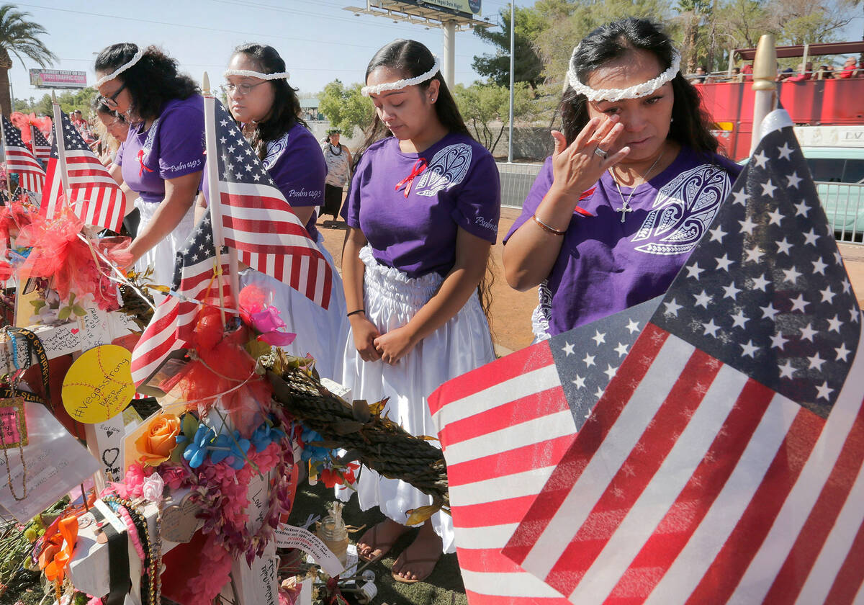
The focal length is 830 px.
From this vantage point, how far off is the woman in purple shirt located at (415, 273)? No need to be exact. Approx. 214 cm
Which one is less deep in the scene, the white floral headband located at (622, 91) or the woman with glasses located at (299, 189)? The white floral headband
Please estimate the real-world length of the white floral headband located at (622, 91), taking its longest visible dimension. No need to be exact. Approx. 19 cm
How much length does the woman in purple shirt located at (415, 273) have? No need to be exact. Approx. 138 cm
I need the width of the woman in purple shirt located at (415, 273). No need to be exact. Approx. 37 cm
